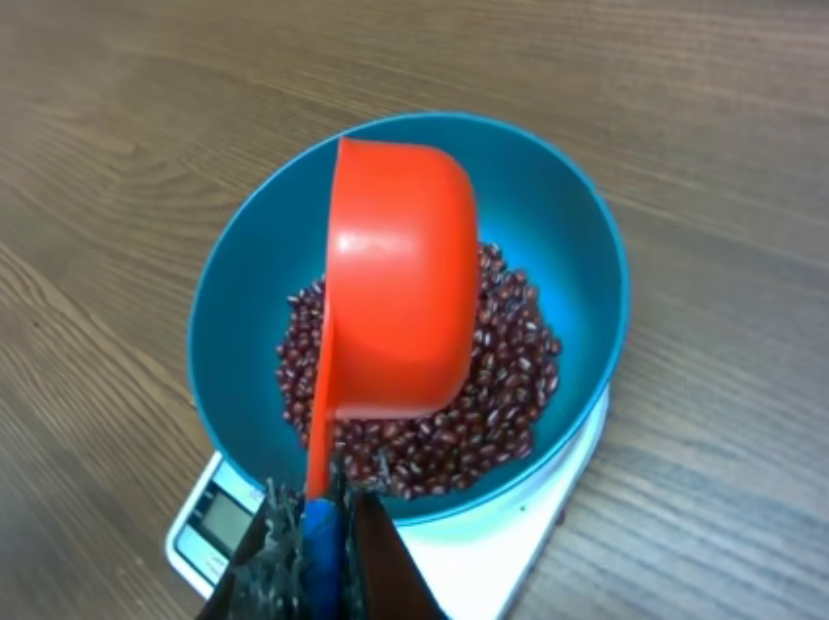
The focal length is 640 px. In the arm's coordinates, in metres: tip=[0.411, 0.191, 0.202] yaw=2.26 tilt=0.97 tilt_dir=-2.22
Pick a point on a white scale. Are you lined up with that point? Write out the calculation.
White scale: at (496, 550)
Spot straight below the gripper: (490, 596)
Offset right in the picture: about 0.005 m
Offset up in the picture: about 0.017 m
Picture right, in the arm's axes = (cos(yaw), sin(yaw)) = (cos(2.26), sin(2.26)) = (-0.636, 0.772)
Picture up, in the arm's axes = (-sin(yaw), cos(yaw)) = (-0.772, -0.636)
Move = offset right * picture right + offset up * picture up = 0.005 * (-0.636, 0.772) + 0.017 * (-0.772, -0.636) = (-0.016, -0.007) m
New position = tip + move = (0.411, 0.191) + (-0.016, -0.007) = (0.395, 0.184) m
Length of the move = sqrt((-0.016)^2 + (-0.007)^2) = 0.017 m
Lined up (within 0.02 m)? 0.017 < 0.02, so yes
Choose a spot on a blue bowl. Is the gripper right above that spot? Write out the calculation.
Blue bowl: at (592, 262)
Spot straight below the gripper: (490, 596)
Offset right in the picture: about 0.057 m
Offset up in the picture: about 0.109 m
Picture right, in the arm's axes = (cos(yaw), sin(yaw)) = (cos(2.26), sin(2.26)) = (-0.636, 0.772)
Picture up, in the arm's axes = (-sin(yaw), cos(yaw)) = (-0.772, -0.636)
Move = offset right * picture right + offset up * picture up = 0.057 * (-0.636, 0.772) + 0.109 * (-0.772, -0.636) = (-0.120, -0.025) m
New position = tip + move = (0.411, 0.191) + (-0.120, -0.025) = (0.291, 0.166) m
Length of the move = sqrt((-0.120)^2 + (-0.025)^2) = 0.123 m
Lined up (within 0.02 m)? 0.123 >= 0.02, so no
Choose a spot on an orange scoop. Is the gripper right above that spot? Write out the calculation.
Orange scoop: at (400, 275)
Spot straight below the gripper: (490, 596)
Offset right in the picture: about 0.011 m (measured in the arm's xy plane; from this camera angle, the point appears left of the landing spot)
Offset up in the picture: about 0.040 m
Picture right, in the arm's axes = (cos(yaw), sin(yaw)) = (cos(2.26), sin(2.26)) = (-0.636, 0.772)
Picture up, in the arm's axes = (-sin(yaw), cos(yaw)) = (-0.772, -0.636)
Move = offset right * picture right + offset up * picture up = 0.011 * (-0.636, 0.772) + 0.040 * (-0.772, -0.636) = (-0.038, -0.017) m
New position = tip + move = (0.411, 0.191) + (-0.038, -0.017) = (0.373, 0.174) m
Length of the move = sqrt((-0.038)^2 + (-0.017)^2) = 0.042 m
Lined up (within 0.02 m)? 0.042 >= 0.02, so no
